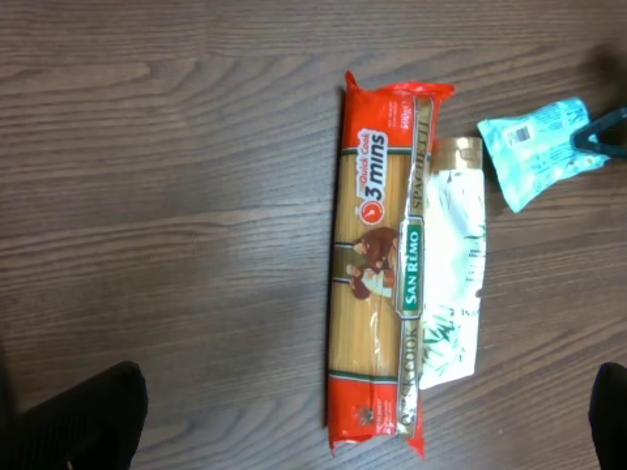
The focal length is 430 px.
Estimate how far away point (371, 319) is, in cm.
33.6
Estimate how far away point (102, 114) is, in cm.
32.2
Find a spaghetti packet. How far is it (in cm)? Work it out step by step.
Location: (375, 358)
Edge pixels: (371, 438), (400, 84)
Size in pixels = sqrt((400 - 371)^2 + (438 - 84)^2) = 355 px
True size: about 28.4 cm
Depth = focal length * true size / size in pixels = 430 * 28.4 / 355 = 34.4 cm
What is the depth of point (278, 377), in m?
0.355
